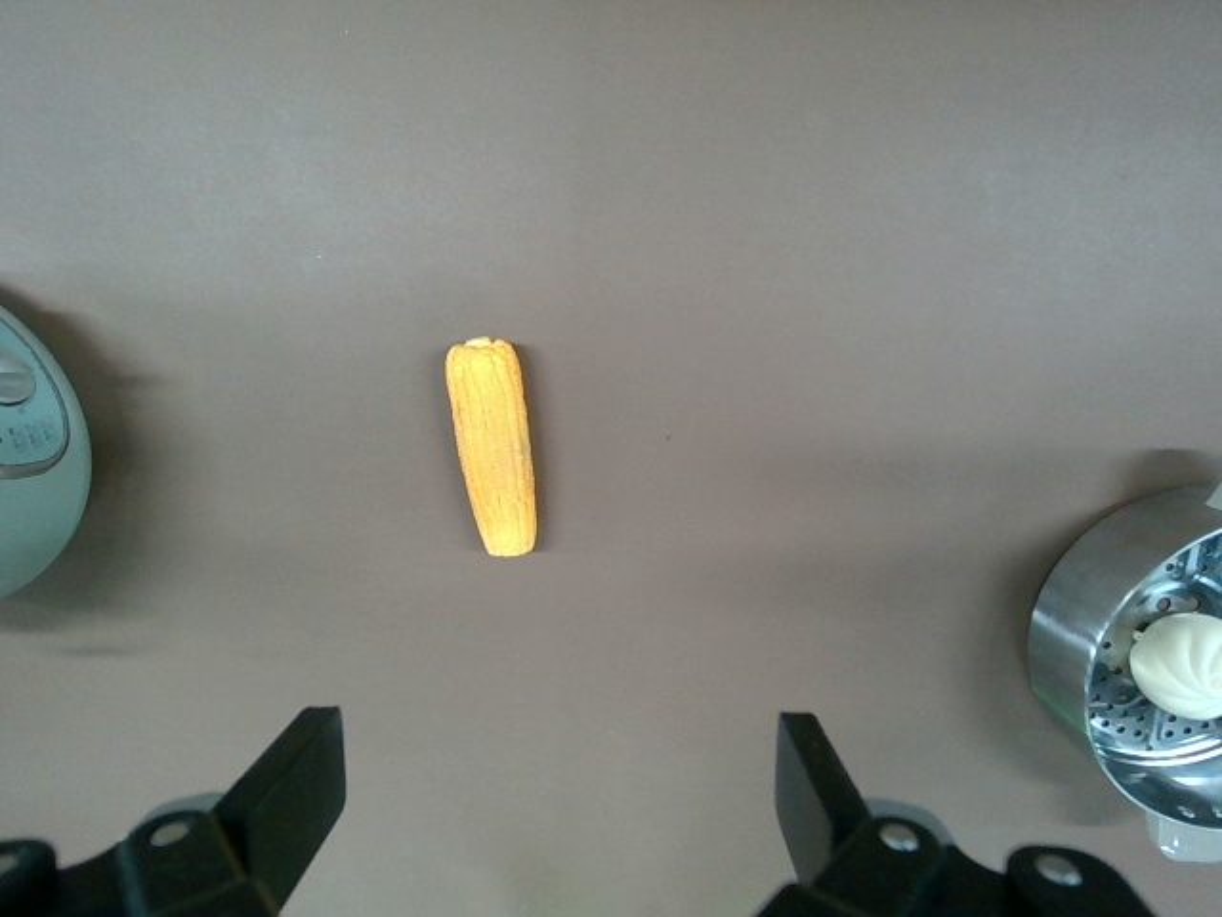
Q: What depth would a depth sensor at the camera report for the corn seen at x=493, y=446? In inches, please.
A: about 19.6 in
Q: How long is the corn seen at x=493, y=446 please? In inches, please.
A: about 6.0 in
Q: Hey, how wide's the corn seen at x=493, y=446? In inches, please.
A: about 2.0 in
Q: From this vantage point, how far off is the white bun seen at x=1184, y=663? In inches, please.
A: about 21.2 in
